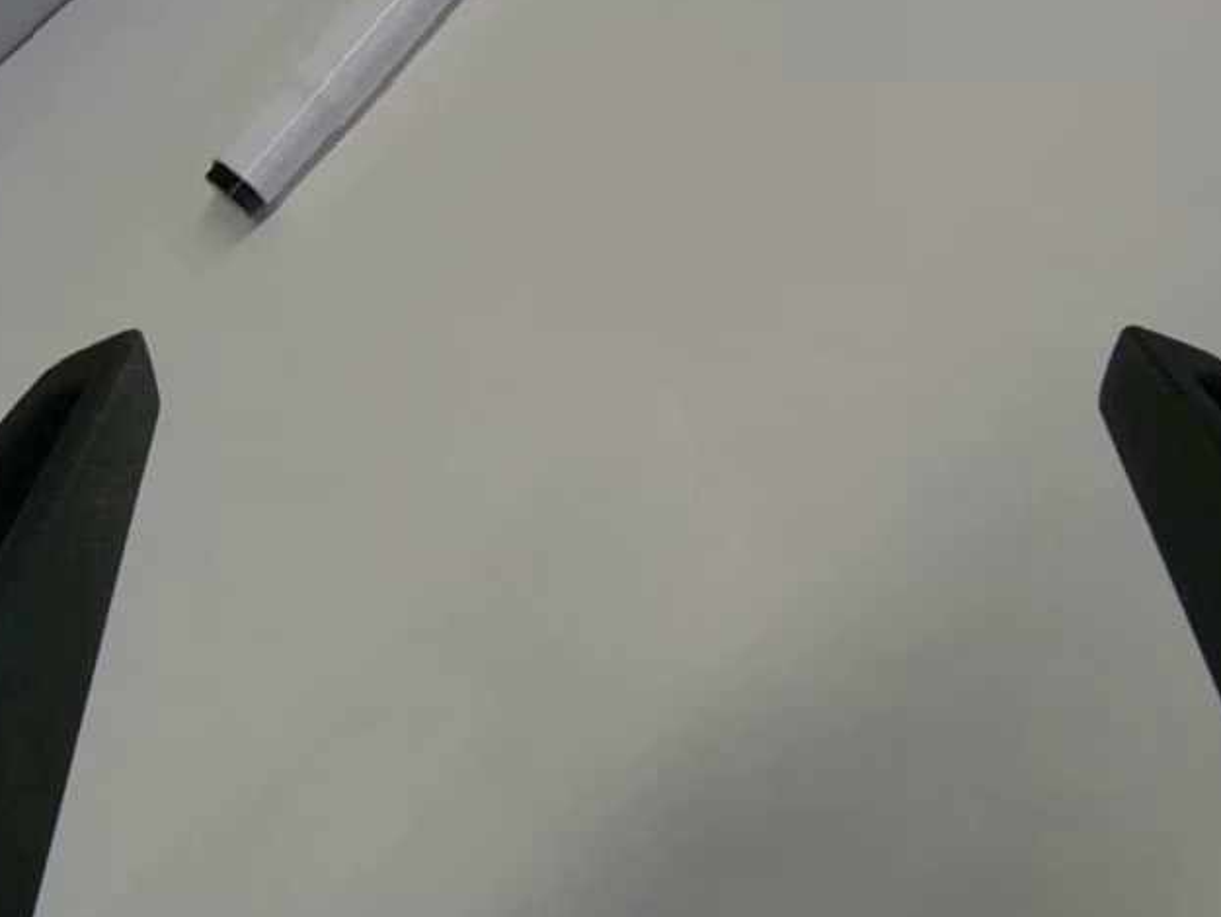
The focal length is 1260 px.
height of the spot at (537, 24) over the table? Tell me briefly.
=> It's 0.0 cm up.
